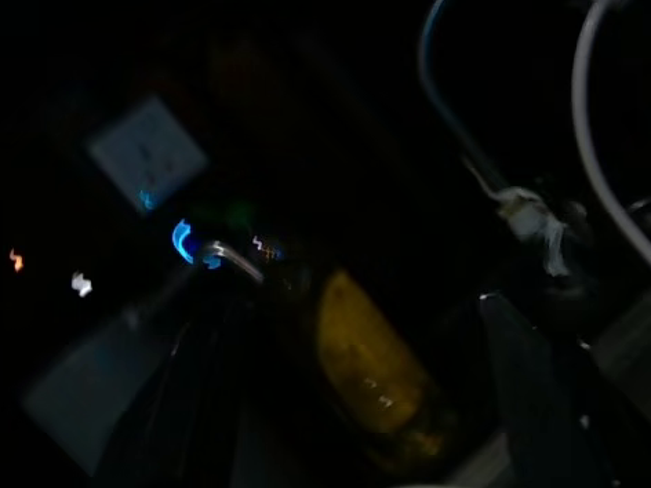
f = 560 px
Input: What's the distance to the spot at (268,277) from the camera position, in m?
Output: ~0.462 m.
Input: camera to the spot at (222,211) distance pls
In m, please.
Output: ~0.464 m.
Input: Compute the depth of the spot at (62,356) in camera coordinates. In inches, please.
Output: ~14.8 in.
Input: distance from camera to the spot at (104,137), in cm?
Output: ~51.5 cm.
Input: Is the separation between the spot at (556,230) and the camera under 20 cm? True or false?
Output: False.
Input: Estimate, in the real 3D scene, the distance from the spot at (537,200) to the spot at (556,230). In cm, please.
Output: ~3.4 cm.
